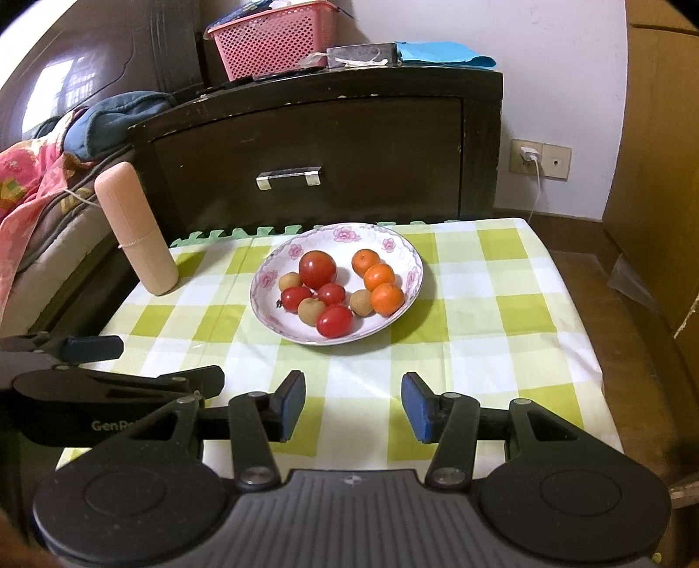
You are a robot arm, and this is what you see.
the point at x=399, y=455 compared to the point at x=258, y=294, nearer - The point at x=399, y=455.
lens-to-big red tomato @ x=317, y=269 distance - 0.342 meters.
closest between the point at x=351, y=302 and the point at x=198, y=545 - The point at x=198, y=545.
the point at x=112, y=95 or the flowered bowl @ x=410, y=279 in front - The flowered bowl @ x=410, y=279.
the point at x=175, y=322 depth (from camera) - 0.368 meters.
